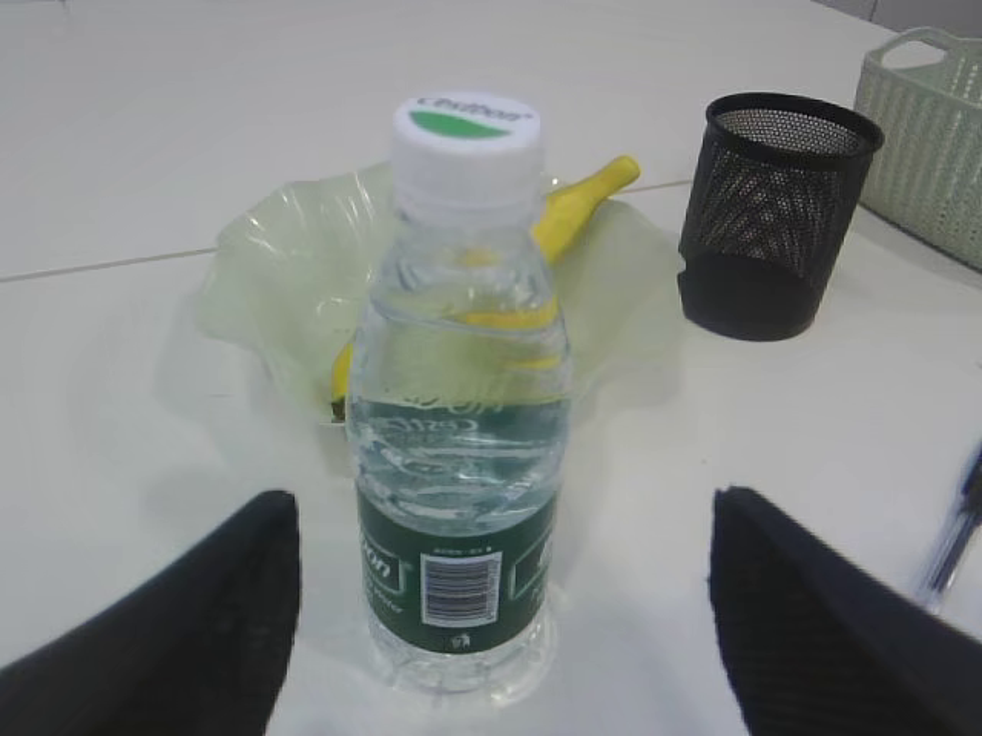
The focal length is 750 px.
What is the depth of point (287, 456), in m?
0.317
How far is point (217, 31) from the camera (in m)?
0.778
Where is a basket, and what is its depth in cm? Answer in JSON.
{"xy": [925, 175], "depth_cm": 46.9}
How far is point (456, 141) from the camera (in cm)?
14.4
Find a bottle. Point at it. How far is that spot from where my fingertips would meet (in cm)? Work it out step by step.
Where the fingertips would meet: pixel (506, 540), depth ~ 12.0 cm
Bottle: pixel (462, 371), depth ~ 17.0 cm
Forward = object depth - fingertip depth = 17.0 - 12.0 = 5.0 cm
Right of the fingertips ~ -0.9 cm
Down from the fingertips ~ -2.5 cm
Distance = sqrt(forward**2 + right**2 + down**2) = sqrt(5.0**2 + (-0.9)**2 + (-2.5)**2) = 5.7 cm
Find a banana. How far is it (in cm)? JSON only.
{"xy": [571, 206], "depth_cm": 38.1}
